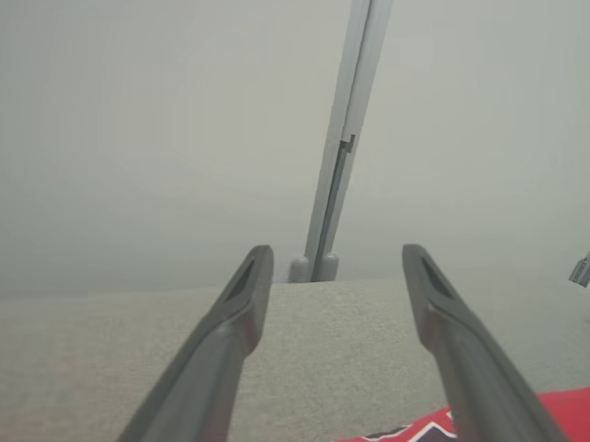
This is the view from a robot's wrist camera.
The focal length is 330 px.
Judging by eye, the spot at pixel <310, 75> is 55.1 cm from the camera.
From where the picture was taken, the spot at pixel <147, 223> is about 58.7 cm away.
The camera depth at the spot at pixel <438, 57> is 58.8 cm.
